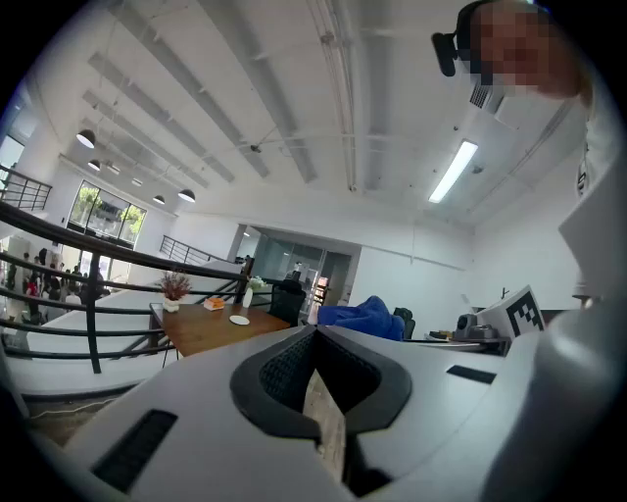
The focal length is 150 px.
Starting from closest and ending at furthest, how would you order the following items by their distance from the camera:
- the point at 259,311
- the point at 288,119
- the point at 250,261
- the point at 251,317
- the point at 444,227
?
1. the point at 251,317
2. the point at 259,311
3. the point at 288,119
4. the point at 444,227
5. the point at 250,261

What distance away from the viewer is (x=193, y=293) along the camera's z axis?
106.2cm

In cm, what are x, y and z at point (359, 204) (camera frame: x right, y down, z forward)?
(102.4, -111.3, 315.8)

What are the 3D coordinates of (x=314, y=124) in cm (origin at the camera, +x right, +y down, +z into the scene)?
(2.5, -227.8, 210.3)

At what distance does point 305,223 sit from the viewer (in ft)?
11.20

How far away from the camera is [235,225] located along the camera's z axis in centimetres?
410.1

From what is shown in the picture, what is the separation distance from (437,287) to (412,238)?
1100 mm

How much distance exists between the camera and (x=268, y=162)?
3.49 m

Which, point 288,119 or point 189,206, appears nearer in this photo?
point 288,119

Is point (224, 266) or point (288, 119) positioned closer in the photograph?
point (288, 119)

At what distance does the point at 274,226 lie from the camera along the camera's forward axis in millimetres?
3635

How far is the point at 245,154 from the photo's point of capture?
3.08 m

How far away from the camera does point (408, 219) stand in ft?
9.20

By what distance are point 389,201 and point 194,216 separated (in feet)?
22.25

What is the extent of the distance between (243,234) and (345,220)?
318.5 centimetres

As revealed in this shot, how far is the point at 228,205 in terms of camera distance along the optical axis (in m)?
4.34

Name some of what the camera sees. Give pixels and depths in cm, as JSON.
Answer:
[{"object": "plate", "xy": [239, 321], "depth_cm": 100.6}]

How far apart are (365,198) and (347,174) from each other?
759mm
